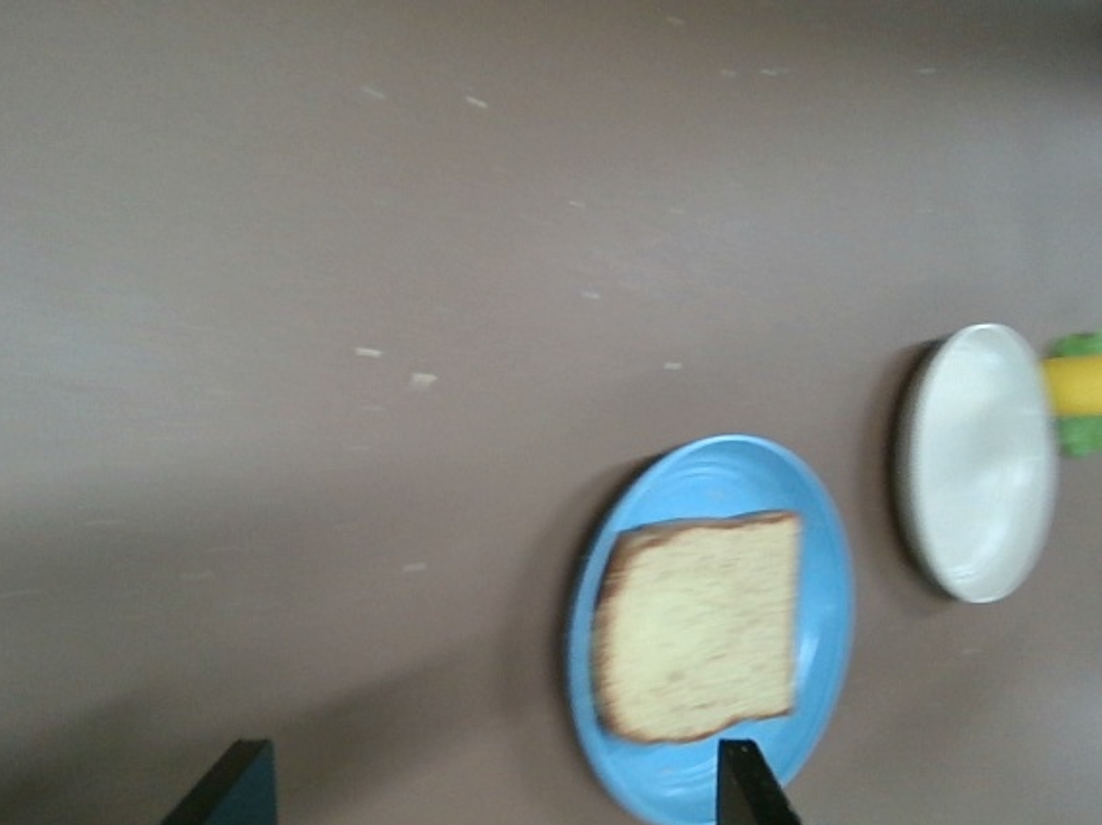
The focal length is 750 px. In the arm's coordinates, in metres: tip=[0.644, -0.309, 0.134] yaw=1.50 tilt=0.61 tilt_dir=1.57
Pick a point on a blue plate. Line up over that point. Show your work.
Blue plate: at (725, 474)
Where the gripper would land: (307, 628)
Offset right in the image ~ 0.222 m
Offset up in the image ~ 0.048 m
Image right, in the arm's axes = (cos(yaw), sin(yaw)) = (cos(1.50), sin(1.50)) = (0.071, 0.997)
Image up, in the arm's axes = (-sin(yaw), cos(yaw)) = (-0.997, 0.071)
Move = offset right * image right + offset up * image up = 0.222 * (0.071, 0.997) + 0.048 * (-0.997, 0.071) = (-0.032, 0.225) m
Target = tip + move = (0.644, -0.309) + (-0.032, 0.225) = (0.612, -0.084) m
Length of the move = sqrt((-0.032)**2 + 0.225**2) = 0.227 m
Already lined up (within 0.02 m)? 0.227 >= 0.02, so no
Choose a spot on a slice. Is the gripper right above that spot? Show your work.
Slice: at (691, 638)
Where the gripper would land: (307, 628)
Offset right in the image ~ 0.181 m
Offset up in the image ~ -0.030 m
Image right, in the arm's axes = (cos(yaw), sin(yaw)) = (cos(1.50), sin(1.50)) = (0.071, 0.997)
Image up, in the arm's axes = (-sin(yaw), cos(yaw)) = (-0.997, 0.071)
Move = offset right * image right + offset up * image up = 0.181 * (0.071, 0.997) + (-0.030) * (-0.997, 0.071) = (0.043, 0.178) m
Target = tip + move = (0.644, -0.309) + (0.043, 0.178) = (0.687, -0.131) m
Length of the move = sqrt(0.043**2 + 0.178**2) = 0.183 m
Lined up (within 0.02 m)? 0.183 >= 0.02, so no
